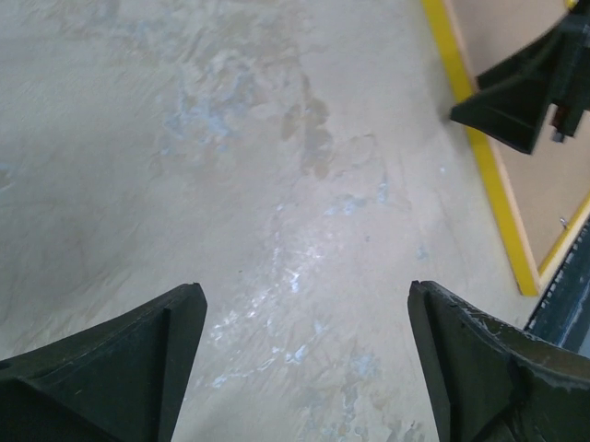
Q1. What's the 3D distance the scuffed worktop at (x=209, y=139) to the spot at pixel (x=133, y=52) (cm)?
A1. roughly 5.8 centimeters

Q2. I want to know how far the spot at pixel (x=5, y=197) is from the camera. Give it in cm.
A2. roughly 18.5 centimeters

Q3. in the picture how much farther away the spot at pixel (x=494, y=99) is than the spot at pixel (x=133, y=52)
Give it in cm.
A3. roughly 9.1 centimeters

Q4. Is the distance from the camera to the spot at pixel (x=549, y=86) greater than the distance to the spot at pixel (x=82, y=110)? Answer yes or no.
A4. yes

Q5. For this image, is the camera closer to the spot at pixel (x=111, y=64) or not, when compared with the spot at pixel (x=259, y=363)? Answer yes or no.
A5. yes

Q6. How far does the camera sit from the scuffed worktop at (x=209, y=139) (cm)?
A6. roughly 23.8 centimeters

